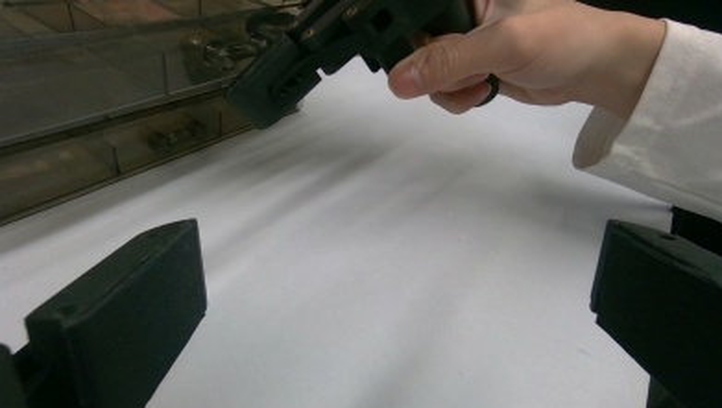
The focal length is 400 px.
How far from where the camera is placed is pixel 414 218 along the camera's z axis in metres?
0.260

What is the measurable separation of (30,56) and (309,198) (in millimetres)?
149

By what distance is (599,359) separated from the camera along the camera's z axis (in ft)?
0.666

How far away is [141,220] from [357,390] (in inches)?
5.58

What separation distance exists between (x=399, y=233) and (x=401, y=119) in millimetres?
153

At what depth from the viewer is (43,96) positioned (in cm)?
17.9

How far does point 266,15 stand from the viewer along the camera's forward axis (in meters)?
0.255

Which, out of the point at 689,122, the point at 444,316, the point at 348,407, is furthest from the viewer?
the point at 689,122

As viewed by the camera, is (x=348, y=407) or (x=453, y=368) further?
(x=453, y=368)

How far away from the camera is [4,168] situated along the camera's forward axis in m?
0.180

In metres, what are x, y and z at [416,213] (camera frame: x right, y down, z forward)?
(0.037, 0.006, 0.265)

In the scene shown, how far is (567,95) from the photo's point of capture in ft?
0.767

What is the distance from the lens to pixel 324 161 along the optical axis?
289 mm

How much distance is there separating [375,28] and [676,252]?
0.139 meters

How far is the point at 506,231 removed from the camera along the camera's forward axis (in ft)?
0.887

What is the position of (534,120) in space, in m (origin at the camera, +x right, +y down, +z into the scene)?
(0.185, -0.088, 0.425)

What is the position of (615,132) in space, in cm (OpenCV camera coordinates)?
(15.8, -4.5, 24.7)

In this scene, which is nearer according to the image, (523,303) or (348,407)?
(348,407)

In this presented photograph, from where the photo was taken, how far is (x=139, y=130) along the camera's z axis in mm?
224

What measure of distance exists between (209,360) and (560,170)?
318mm

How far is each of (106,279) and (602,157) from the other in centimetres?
27.3

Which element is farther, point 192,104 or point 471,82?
point 192,104

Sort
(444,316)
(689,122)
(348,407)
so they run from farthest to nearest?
1. (689,122)
2. (444,316)
3. (348,407)
